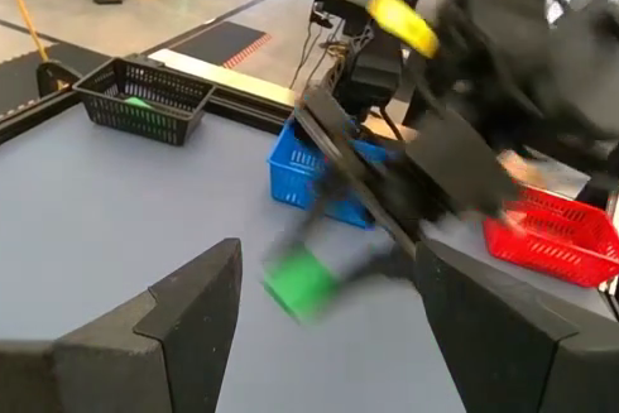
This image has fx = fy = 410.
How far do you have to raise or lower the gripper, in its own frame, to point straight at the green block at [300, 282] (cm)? down: 8.5
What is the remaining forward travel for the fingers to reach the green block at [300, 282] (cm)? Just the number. 12.2
